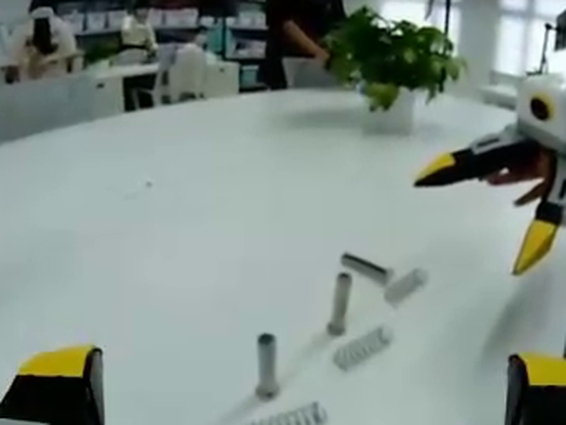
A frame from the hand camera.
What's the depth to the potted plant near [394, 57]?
That's 0.80 m.
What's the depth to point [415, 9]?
That's 4.25 m.
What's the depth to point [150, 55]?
That's 3.02 m.
